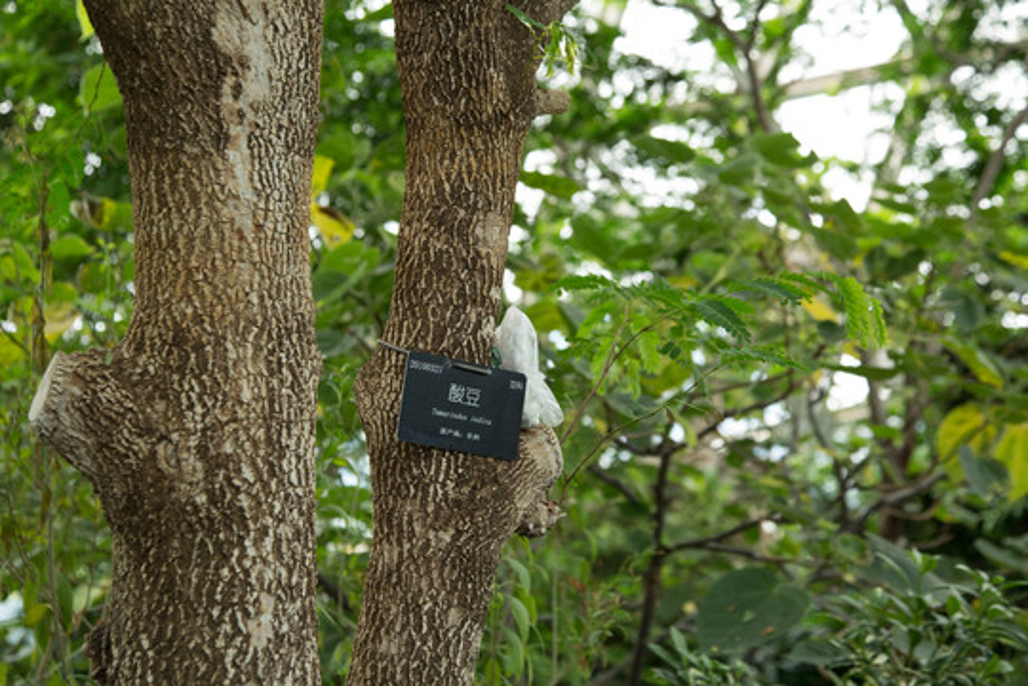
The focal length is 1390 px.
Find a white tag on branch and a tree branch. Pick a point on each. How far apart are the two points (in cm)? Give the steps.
White tag on branch: at (528, 364), depth ≈ 111.4 cm
Tree branch: at (724, 534), depth ≈ 182.9 cm
Gap across the image ≈ 35.3 cm
Depth gap = 182.9 − 111.4 = 71.5 cm
Total distance = √(gap across the image² + depth gap²) = √(35.3² + 71.5²) = 79.7 cm
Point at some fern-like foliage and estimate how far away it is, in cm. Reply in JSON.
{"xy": [739, 303], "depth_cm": 111.8}
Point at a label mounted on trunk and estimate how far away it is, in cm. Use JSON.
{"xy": [461, 406], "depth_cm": 105.8}
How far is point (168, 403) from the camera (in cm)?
97.8
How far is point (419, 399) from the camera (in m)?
1.048
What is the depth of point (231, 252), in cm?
99.8
